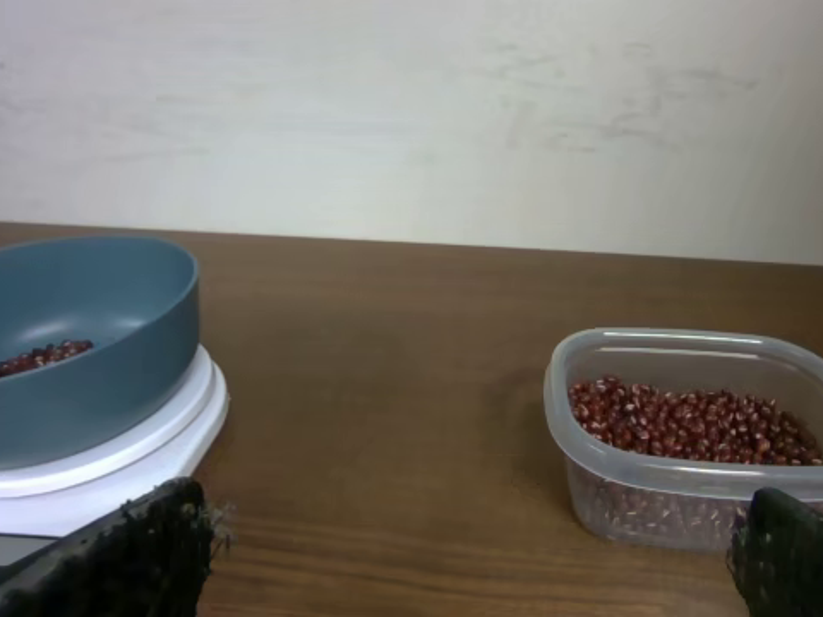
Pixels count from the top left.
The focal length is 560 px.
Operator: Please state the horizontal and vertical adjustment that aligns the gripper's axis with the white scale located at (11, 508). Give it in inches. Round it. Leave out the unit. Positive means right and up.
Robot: [-9, -5]
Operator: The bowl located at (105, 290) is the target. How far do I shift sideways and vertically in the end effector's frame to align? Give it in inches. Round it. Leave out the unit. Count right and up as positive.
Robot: [-10, -3]
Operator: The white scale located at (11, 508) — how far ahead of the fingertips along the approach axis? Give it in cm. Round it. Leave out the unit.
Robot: 13
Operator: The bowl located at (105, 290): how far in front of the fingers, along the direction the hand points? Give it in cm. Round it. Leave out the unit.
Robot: 27
